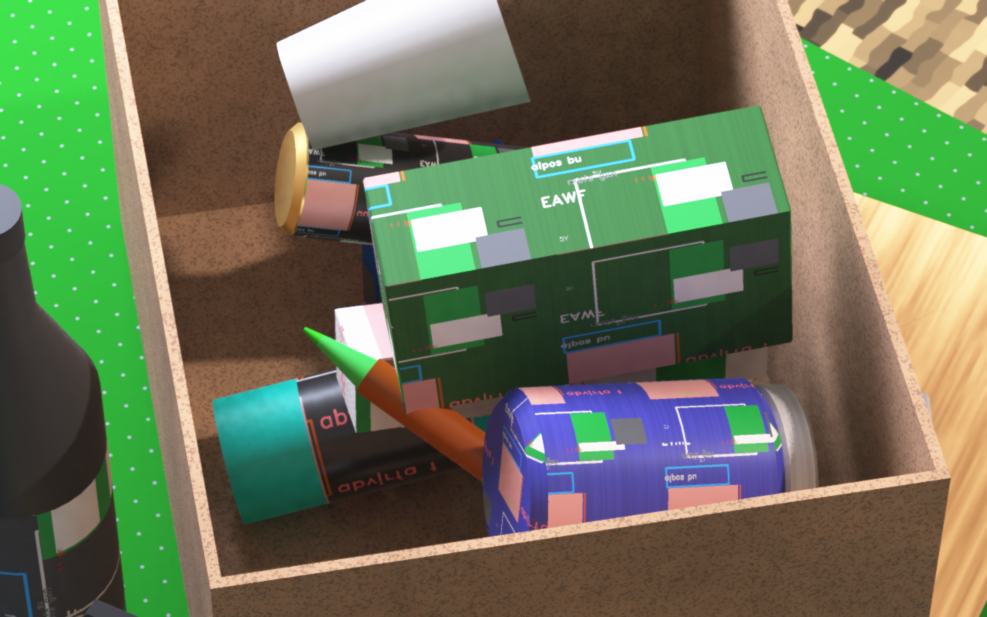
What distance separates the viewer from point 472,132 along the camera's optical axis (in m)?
1.91

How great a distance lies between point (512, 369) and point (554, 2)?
27.2 centimetres

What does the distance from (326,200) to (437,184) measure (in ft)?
0.48

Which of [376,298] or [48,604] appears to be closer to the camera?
[48,604]

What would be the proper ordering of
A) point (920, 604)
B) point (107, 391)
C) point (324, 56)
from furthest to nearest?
point (107, 391)
point (324, 56)
point (920, 604)

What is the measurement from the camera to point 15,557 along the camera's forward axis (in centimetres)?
162.4

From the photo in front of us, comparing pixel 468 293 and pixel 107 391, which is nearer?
pixel 468 293

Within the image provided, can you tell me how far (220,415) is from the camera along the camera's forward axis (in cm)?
175.3

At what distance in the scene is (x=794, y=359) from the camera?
5.834 ft

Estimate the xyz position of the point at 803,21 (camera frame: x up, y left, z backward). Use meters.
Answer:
(0.219, -0.237, -2.911)

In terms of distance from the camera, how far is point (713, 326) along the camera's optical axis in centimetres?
164.5

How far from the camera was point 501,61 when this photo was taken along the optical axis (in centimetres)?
170.1

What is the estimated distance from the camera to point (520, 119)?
190.8 centimetres

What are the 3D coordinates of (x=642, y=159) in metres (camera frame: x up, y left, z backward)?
(0.063, -0.063, -1.611)

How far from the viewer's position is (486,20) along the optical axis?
1697 mm

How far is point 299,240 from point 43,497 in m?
0.34

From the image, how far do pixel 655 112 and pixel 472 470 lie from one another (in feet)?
1.08
